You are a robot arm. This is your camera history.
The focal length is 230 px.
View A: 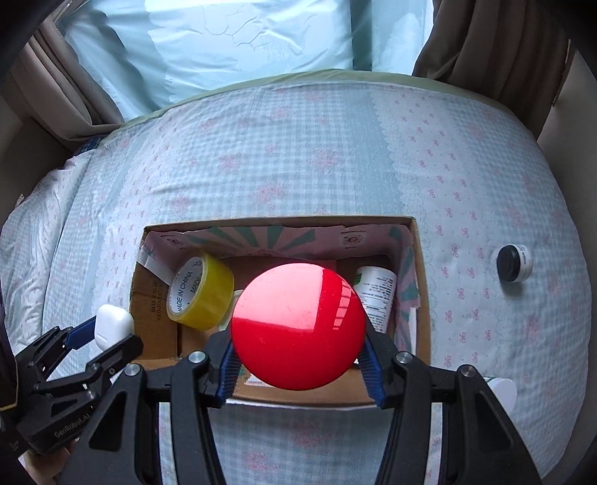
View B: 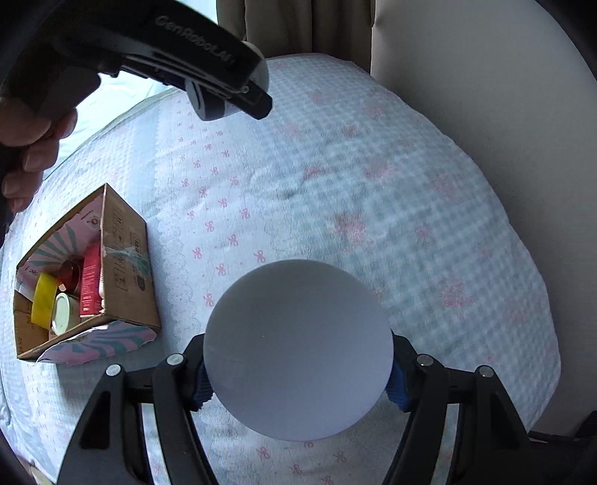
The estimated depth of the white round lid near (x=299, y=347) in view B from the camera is 0.07 m.
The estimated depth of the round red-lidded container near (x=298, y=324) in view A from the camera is 0.08 m.
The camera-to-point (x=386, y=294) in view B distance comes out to 0.23 m.
